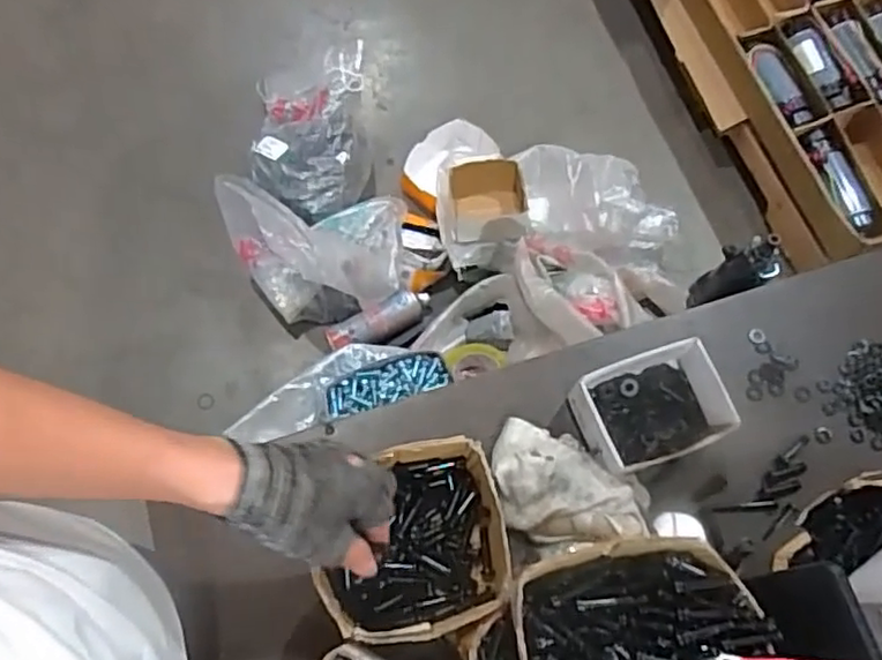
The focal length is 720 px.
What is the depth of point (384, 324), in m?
1.328
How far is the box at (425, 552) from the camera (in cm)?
58.9
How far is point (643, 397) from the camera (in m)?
0.616
